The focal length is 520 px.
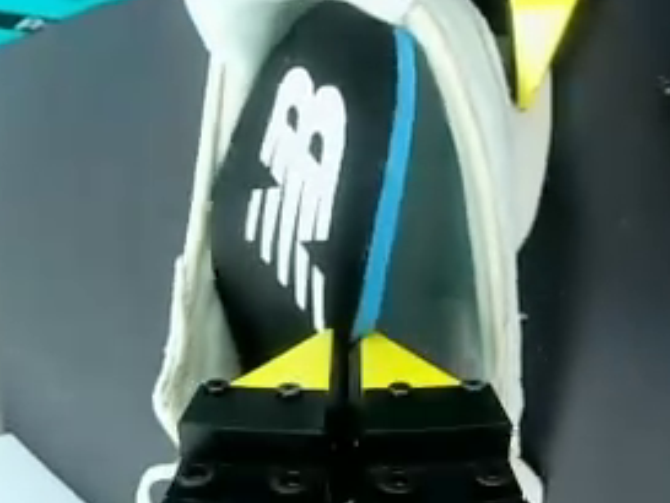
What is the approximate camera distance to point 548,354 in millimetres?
179

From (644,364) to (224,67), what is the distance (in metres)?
0.170

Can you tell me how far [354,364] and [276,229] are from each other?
0.142 feet

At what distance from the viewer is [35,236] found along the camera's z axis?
14.28 inches

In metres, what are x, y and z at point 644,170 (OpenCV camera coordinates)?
(0.105, -0.023, 0.153)

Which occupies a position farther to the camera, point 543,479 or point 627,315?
point 543,479

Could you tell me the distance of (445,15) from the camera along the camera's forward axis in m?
0.102

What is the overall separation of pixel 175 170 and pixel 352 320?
0.184 m

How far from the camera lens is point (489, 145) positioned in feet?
0.366

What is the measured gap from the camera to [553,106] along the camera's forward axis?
0.543 feet

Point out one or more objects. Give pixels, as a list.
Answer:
- insole (300, 197)

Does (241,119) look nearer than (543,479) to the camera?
Yes

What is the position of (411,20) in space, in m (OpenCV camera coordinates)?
(0.016, -0.047, 0.099)

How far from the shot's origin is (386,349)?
10.9 cm

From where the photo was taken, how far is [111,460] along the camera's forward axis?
340 millimetres

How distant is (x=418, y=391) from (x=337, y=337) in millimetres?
27

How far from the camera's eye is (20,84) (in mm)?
365

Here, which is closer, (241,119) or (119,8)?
(241,119)
